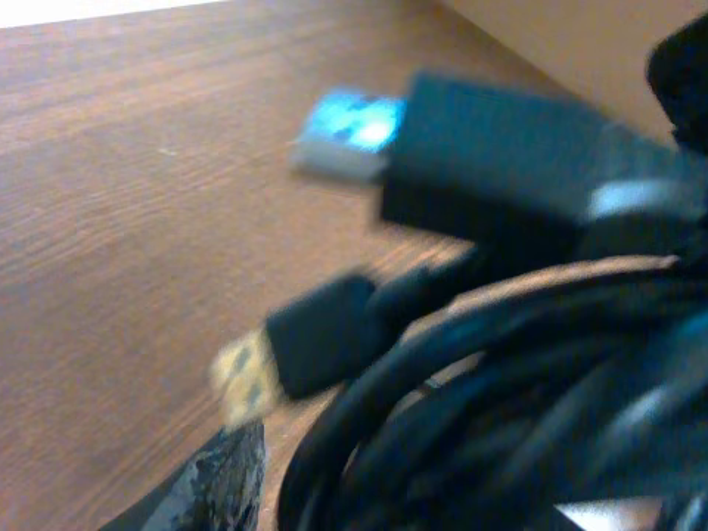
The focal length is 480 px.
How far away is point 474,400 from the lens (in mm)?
74

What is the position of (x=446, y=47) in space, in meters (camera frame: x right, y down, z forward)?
(0.145, -0.343, 0.750)

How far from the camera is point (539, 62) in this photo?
2.758ft

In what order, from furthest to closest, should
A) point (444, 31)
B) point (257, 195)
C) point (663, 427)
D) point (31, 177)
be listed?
point (444, 31)
point (257, 195)
point (31, 177)
point (663, 427)

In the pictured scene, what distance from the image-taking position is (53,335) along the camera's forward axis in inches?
11.06

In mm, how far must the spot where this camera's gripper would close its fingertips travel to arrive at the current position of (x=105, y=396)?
228

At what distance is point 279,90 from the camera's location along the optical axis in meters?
0.517

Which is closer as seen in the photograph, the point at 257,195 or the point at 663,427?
the point at 663,427

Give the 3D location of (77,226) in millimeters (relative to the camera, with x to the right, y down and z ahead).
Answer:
(-190, -27, 330)

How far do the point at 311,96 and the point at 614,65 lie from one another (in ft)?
1.759

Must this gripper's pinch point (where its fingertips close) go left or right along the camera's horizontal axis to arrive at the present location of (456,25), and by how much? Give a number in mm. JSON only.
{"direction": "right", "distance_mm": 178}

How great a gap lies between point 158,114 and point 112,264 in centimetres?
17.1

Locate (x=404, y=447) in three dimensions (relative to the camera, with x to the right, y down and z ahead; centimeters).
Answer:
(0.8, 2.8, 7.4)

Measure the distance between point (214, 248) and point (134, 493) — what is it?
17.2cm

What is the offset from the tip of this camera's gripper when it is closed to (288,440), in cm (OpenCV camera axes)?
(-4.0, 7.2, 19.5)

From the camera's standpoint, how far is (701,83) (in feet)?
0.374

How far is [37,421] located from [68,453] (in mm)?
25

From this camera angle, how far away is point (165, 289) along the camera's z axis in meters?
0.324

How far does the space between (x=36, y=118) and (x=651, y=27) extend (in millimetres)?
805

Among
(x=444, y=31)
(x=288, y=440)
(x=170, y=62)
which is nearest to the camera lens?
(x=288, y=440)

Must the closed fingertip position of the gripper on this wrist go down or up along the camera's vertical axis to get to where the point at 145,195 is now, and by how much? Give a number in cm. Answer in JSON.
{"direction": "up", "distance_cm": 8.7}

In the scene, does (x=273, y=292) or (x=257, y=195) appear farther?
(x=257, y=195)

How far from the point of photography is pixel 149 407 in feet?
0.901

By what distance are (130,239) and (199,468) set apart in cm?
30.6

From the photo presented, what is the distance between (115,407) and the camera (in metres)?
0.268

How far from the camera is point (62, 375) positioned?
0.882 feet

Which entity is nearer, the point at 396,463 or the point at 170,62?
the point at 396,463
